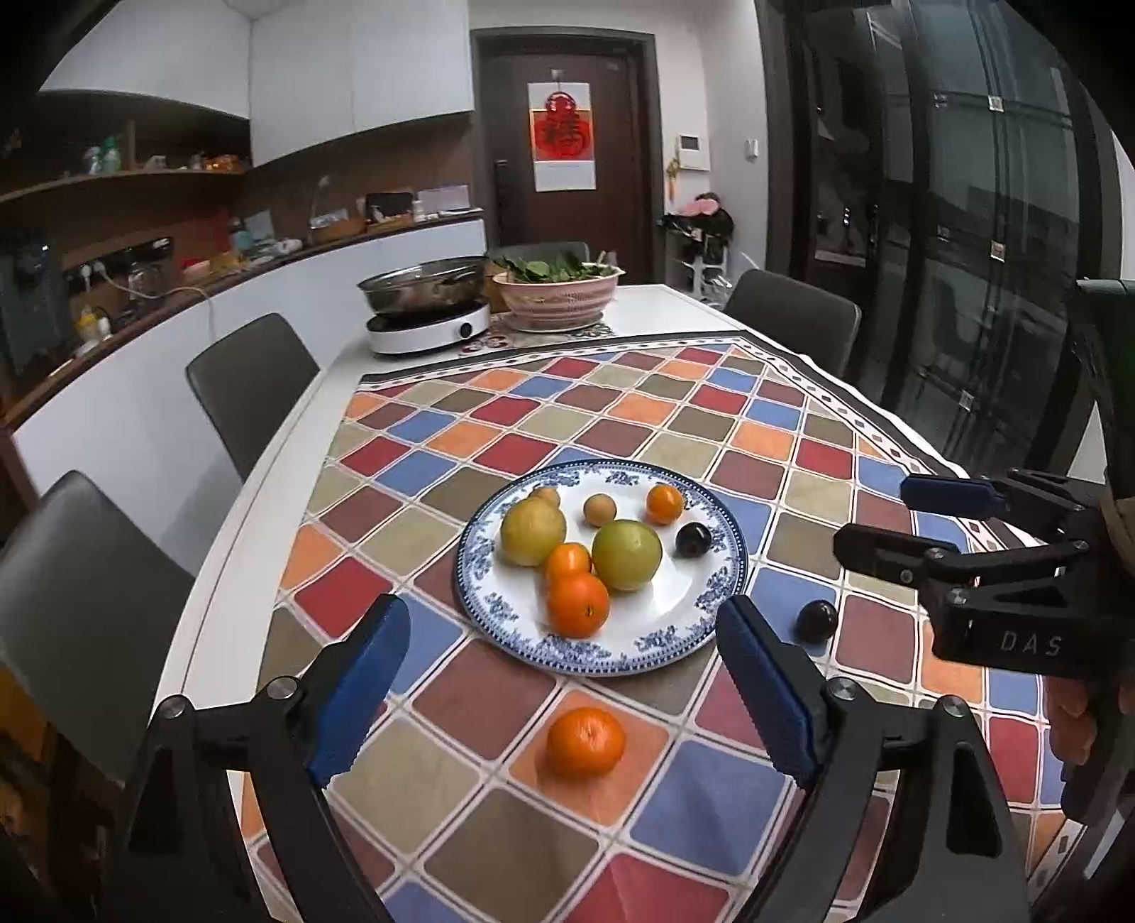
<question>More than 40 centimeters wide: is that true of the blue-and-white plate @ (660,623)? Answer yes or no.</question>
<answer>no</answer>
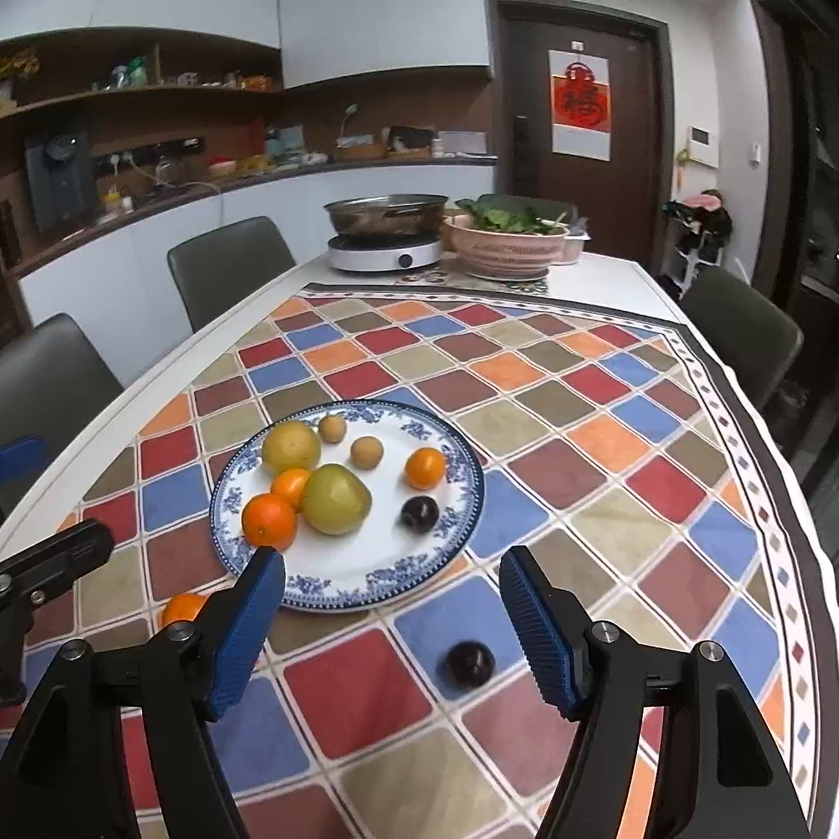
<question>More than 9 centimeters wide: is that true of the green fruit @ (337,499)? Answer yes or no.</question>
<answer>no</answer>
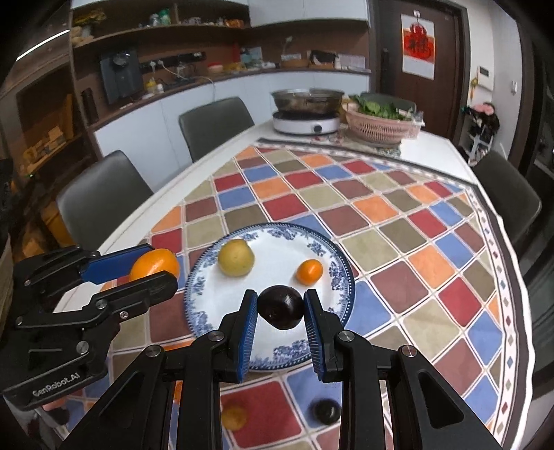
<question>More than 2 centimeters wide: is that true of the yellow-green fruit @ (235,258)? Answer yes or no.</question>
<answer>yes</answer>
